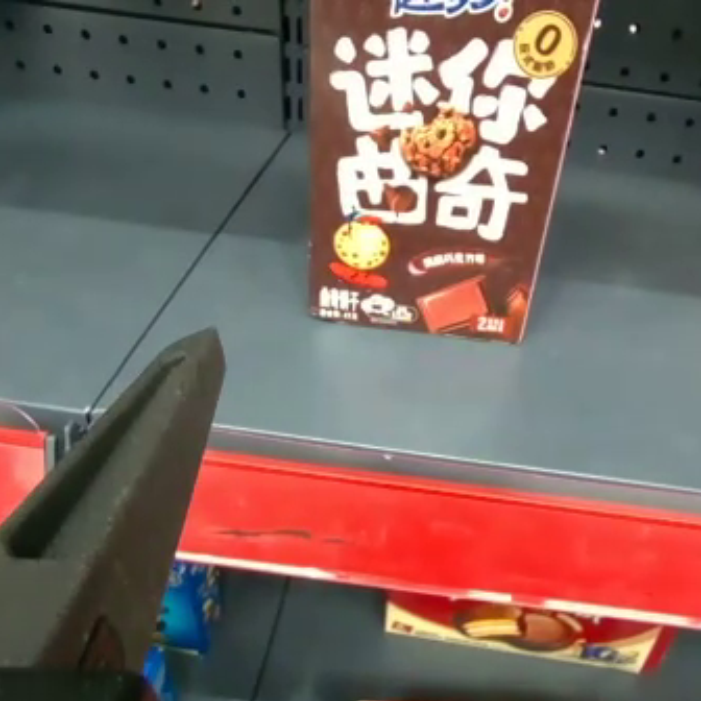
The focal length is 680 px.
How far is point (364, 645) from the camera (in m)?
0.525
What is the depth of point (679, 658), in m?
0.532
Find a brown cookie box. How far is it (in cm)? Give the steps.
Location: (441, 165)
Endpoints: (312, 169), (558, 171)
Size in the image = sqrt((558 - 312)**2 + (171 - 169)**2) = 246 px
True size ~ 8.1 cm
Distance from the camera = focal length * true size / size in the image = 680 * 8.1 / 246 = 22.4 cm
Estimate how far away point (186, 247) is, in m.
0.296
